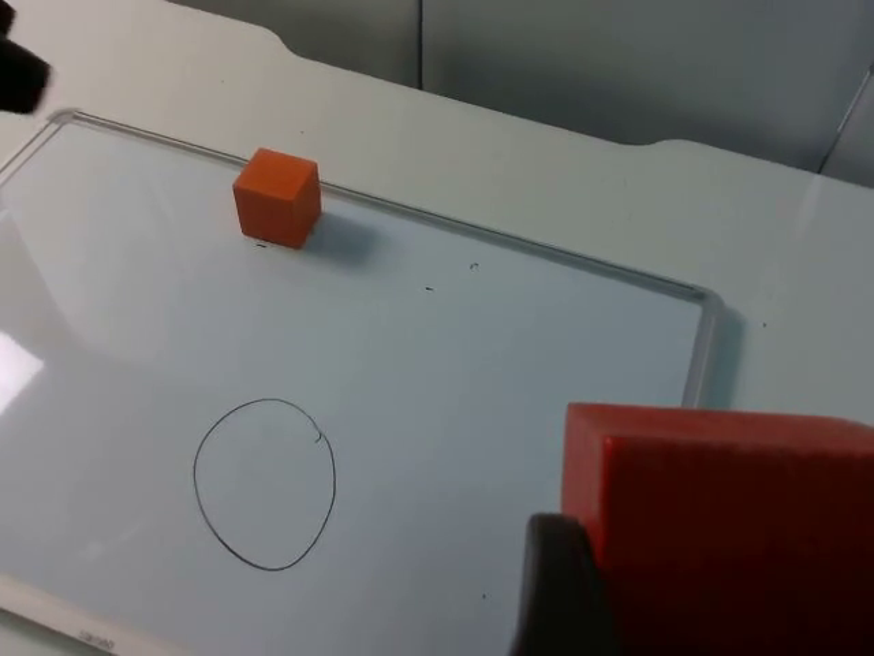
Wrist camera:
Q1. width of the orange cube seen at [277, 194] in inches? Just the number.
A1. 2.8

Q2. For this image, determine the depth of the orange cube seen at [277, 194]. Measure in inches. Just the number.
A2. 24.3

